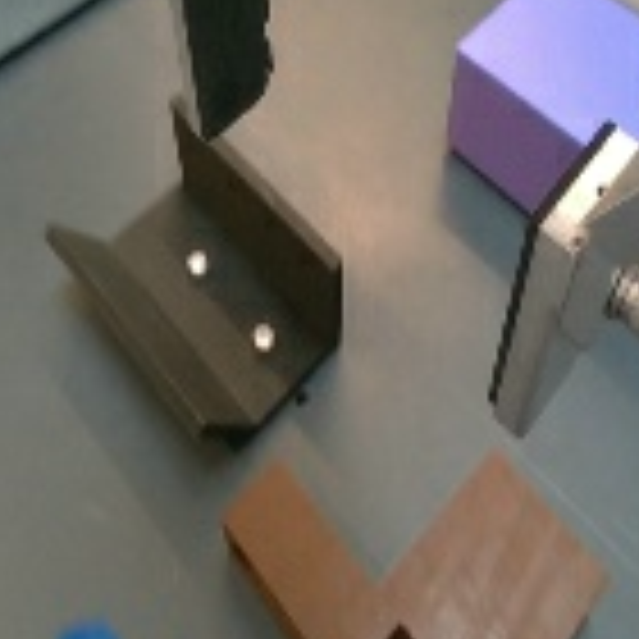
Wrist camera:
A string stretched from the fixture @ x=216, y=308 to the spot at pixel x=422, y=34 would measure 210 mm.
Compared with the spot at pixel x=591, y=89, the spot at pixel x=422, y=34 is farther from the lens by 107 mm.
The estimated distance from the spot at pixel x=591, y=89 to the spot at pixel x=321, y=408 is 183 mm.
The fixture @ x=216, y=308 has a depth from the camera of 362 mm.
In the comparison between the spot at pixel x=376, y=271 and the spot at pixel x=184, y=367, the closer to the camera is the spot at pixel x=184, y=367.
